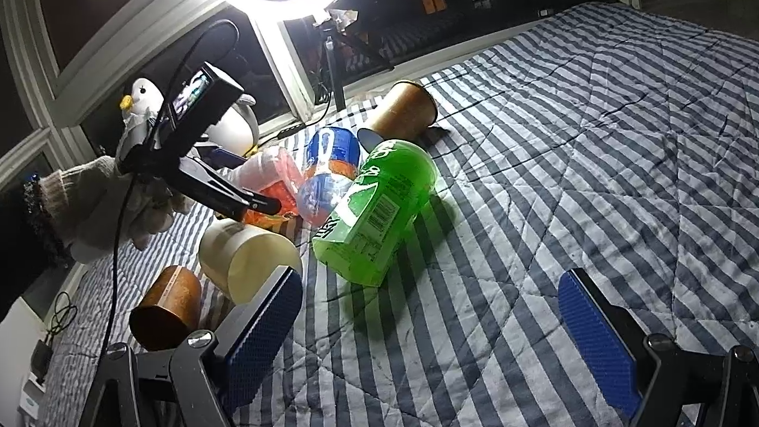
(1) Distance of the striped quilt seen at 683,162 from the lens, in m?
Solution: 0.241 metres.
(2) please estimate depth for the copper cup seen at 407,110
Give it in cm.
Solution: 39.2 centimetres.
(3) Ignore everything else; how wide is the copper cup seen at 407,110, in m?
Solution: 0.061 metres.
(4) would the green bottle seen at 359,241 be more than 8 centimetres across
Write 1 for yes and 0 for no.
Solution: 0
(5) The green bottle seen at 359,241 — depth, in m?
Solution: 0.227 metres.
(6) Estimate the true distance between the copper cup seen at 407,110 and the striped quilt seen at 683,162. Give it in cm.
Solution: 30.4 centimetres.
